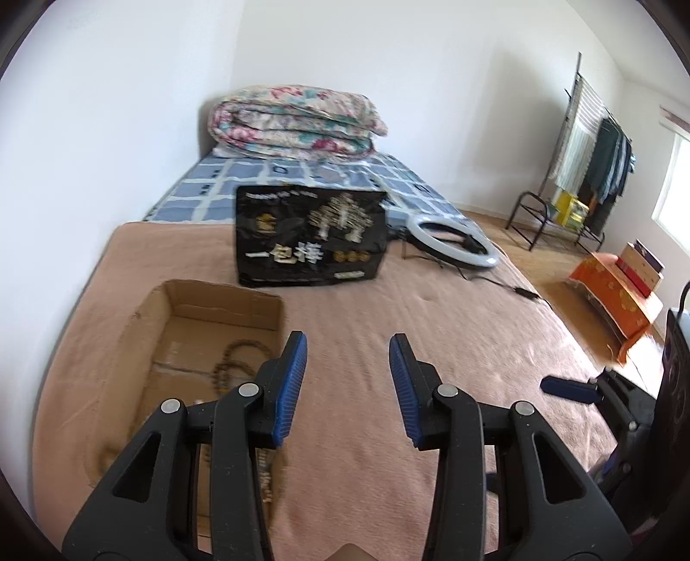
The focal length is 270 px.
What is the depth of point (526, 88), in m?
1.330
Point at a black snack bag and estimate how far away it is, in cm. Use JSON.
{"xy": [296, 234], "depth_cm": 38.1}
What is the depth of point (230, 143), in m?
0.898
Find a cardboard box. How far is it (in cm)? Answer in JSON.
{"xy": [171, 345], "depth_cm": 26.4}
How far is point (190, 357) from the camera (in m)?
0.261
